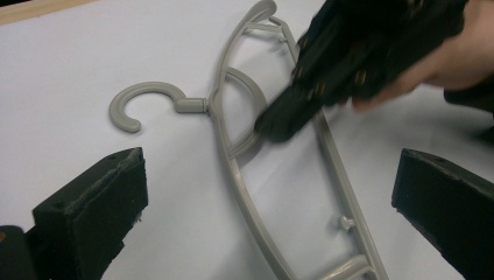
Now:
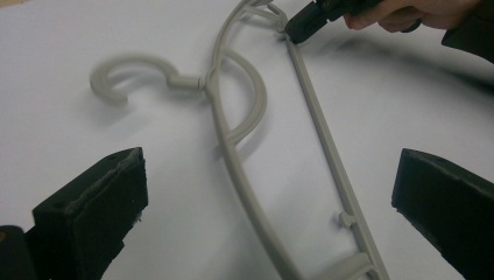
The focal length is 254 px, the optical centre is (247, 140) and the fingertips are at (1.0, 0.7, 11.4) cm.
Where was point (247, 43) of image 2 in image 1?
[248, 57]
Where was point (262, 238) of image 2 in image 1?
[258, 240]
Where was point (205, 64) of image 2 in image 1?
[209, 84]
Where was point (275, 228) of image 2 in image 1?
[270, 230]
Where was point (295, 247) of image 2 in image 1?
[290, 249]
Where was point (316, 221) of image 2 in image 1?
[313, 224]
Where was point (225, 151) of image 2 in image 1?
[225, 163]
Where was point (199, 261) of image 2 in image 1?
[202, 263]
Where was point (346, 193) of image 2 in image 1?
[346, 196]
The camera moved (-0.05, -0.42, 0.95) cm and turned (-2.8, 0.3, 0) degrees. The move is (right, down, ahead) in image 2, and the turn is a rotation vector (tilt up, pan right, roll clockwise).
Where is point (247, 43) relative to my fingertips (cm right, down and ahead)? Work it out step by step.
Match in image 1: (248, 57)
Lens distortion: small
Without the rotation = (248, 57) rotated by (2.8, -0.3, 0) degrees = (247, 43)
Shift in x = 247 - 247 = 0 px, too small to triangulate
Depth ~ 30.0 cm
Right of the camera = (x - centre x) * depth / focal length = (247 - 247) * 30.0 / 254 = 0.0 cm
Down from the camera = (y - centre y) * depth / focal length = (43 - 140) * 30.0 / 254 = -11.5 cm
Offset = (right, down, depth) - fingertips = (0.0, -11.5, 30.0) - (1.0, 0.7, 11.4) = (-1.0, -12.2, 18.6) cm
Would closing now pinch that exact spot? no
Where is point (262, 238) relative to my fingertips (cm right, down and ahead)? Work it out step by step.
Match in image 1: (258, 240)
Lens distortion: small
Without the rotation = (258, 240) rotated by (2.8, -0.3, 0) degrees = (256, 226)
Shift in y = 226 - 238 = -12 px
Pixels from centre = 226 - 140 = 86 px
Depth = (focal length * move down - pixels from centre * move ahead) / shift = (254 * (-0.42) - 86 * 0.95) / (-12) = (-106.68 - 81.7) / (-12) = -188.38 / (-12) = 15.7 cm
Right of the camera = (x - centre x) * depth / focal length = (262 - 247) * 15.7 / 254 = 0.9 cm
Down from the camera = (y - centre y) * depth / focal length = (238 - 140) * 15.7 / 254 = 6.1 cm
Offset = (right, down, depth) - fingertips = (0.9, 6.1, 15.7) - (1.0, 0.7, 11.4) = (-0.1, 5.4, 4.3) cm
Would closing now pinch that exact spot? no
